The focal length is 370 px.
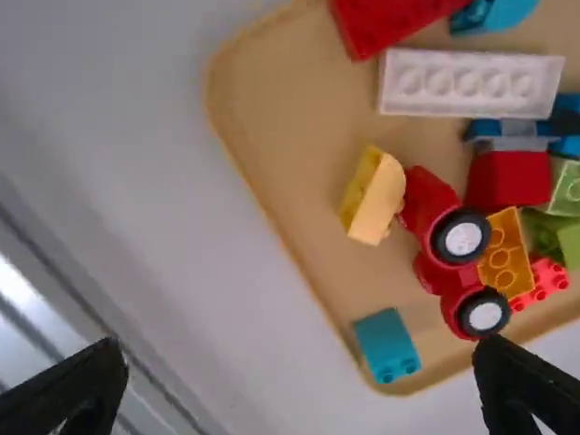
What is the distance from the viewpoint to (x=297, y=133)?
21.2 cm

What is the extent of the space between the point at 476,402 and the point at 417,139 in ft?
0.757

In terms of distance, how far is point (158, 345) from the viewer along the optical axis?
257 mm

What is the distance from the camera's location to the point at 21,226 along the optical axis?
21.8 cm

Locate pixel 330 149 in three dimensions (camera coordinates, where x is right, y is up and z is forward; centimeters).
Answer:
(2.4, 4.0, 21.6)

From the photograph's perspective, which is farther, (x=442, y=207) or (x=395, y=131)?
(x=395, y=131)

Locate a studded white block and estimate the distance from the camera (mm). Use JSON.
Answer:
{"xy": [469, 84], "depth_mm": 197}

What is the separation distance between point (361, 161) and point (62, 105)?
16.9cm

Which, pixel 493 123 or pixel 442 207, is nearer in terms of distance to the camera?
pixel 442 207

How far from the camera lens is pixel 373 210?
19.6cm

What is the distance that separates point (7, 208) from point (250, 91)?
0.516 feet

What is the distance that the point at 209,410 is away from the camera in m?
0.280

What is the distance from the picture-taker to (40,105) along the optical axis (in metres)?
0.202

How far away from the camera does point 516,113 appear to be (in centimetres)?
20.3

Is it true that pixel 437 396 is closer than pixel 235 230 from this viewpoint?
No

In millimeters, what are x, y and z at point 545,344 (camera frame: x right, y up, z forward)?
(203, -101, 280)

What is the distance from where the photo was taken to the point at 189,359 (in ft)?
0.862

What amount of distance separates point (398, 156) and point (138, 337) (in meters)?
0.211
